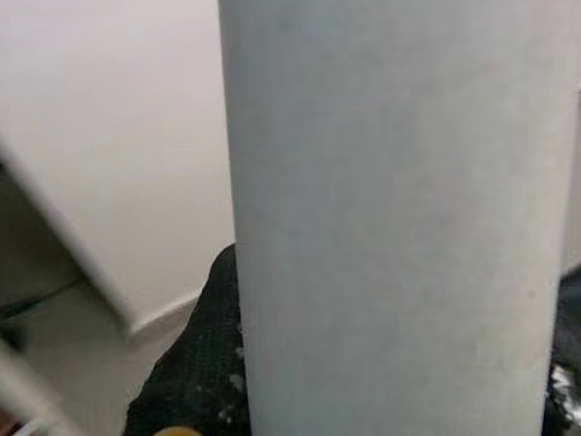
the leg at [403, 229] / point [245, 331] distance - 2 centimetres
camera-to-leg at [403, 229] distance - 5 centimetres
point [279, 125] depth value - 5 centimetres
